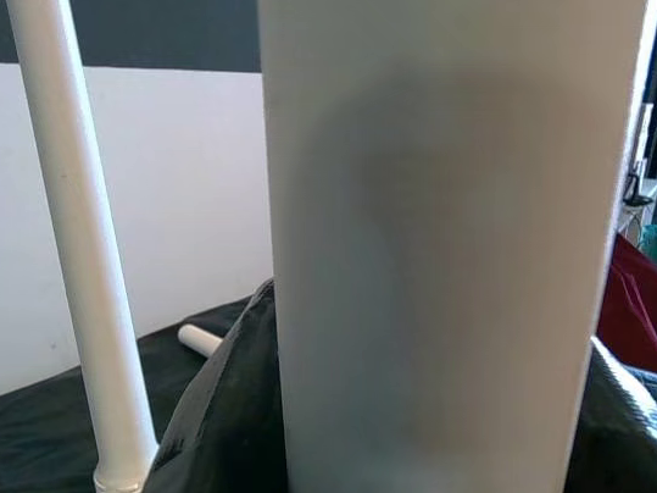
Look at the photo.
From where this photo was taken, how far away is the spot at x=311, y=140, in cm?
5.7 cm
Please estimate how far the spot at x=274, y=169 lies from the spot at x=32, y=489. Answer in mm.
473 mm
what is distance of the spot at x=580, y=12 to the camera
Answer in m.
0.048 m
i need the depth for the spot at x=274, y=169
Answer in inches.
2.4 in
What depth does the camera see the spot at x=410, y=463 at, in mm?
54 mm
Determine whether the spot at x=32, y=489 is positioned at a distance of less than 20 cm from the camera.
nope
